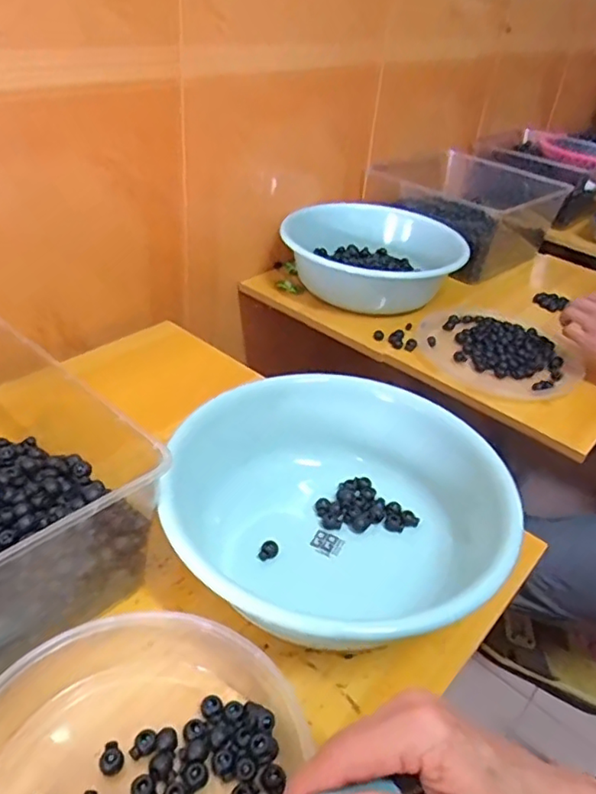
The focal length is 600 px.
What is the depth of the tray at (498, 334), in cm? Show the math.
Edge pixels: (415, 333), (595, 373)
Real span ~ 27.1 cm
Span in the image = sqrt((595 - 415)**2 + (373 - 333)**2) = 184 px
Depth = focal length * real span / span in the image = 600 * 27.1 / 184 = 88.4 cm
